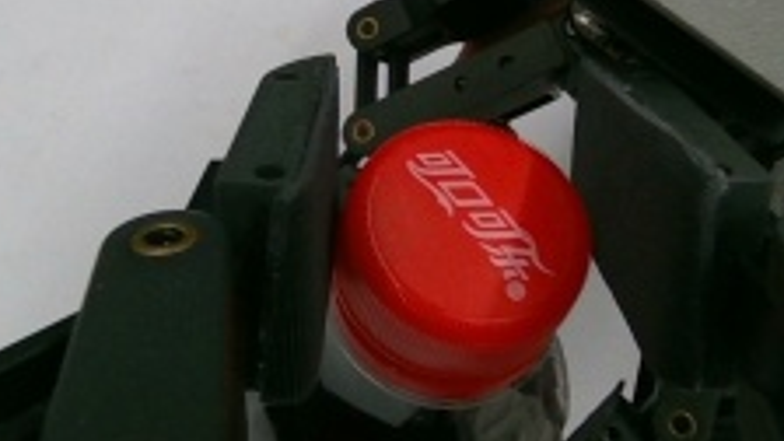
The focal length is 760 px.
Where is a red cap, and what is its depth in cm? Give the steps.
Location: (463, 232)
Opposite edges: (394, 383), (516, 139)
Apparent span = sqrt((516 - 394)^2 + (383 - 139)^2) = 273 px
Real span: about 3.6 cm
Distance from the camera = focal length * real span / apparent span = 760 * 3.6 / 273 = 10.0 cm
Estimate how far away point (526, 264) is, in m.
0.094
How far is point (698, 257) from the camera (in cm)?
7.6
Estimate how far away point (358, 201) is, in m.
0.095
